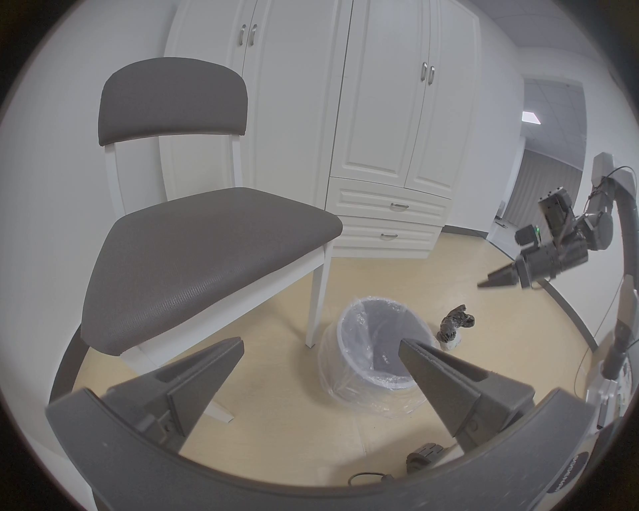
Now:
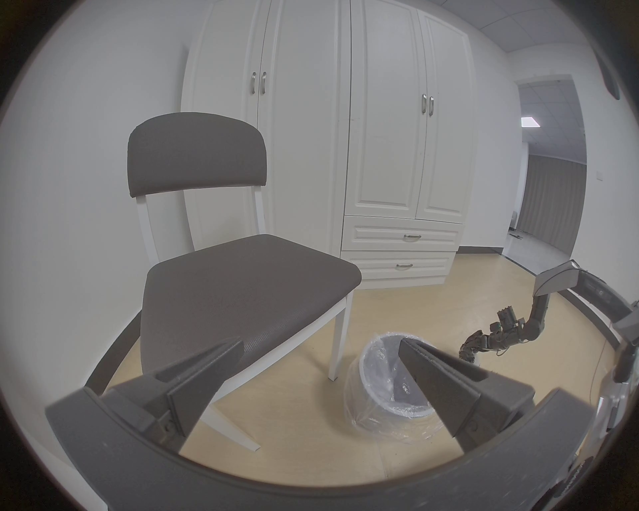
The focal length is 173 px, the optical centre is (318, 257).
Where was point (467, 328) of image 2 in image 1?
[448, 303]
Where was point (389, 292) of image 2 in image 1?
[372, 262]
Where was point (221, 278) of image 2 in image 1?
[183, 223]
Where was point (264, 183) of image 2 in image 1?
[243, 131]
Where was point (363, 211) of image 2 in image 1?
[350, 174]
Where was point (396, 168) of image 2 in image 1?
[388, 132]
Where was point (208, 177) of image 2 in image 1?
[182, 121]
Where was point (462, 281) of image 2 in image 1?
[445, 258]
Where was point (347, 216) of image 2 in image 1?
[333, 178]
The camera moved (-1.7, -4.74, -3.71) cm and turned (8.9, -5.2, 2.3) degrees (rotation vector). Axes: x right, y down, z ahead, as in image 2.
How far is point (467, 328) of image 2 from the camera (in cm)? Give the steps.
In image 1: (448, 303)
Lens distortion: too large to triangulate
Depth by eye ≈ 68.1 cm
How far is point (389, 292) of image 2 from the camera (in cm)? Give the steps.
In image 1: (372, 262)
Lens distortion: small
With the camera's turn undone = (372, 262) rotated by (-8.9, 5.2, -2.3) degrees = (392, 287)
Shift in y = 287 − 292 = -5 px, too small to triangulate
Depth by eye ≈ 100.1 cm
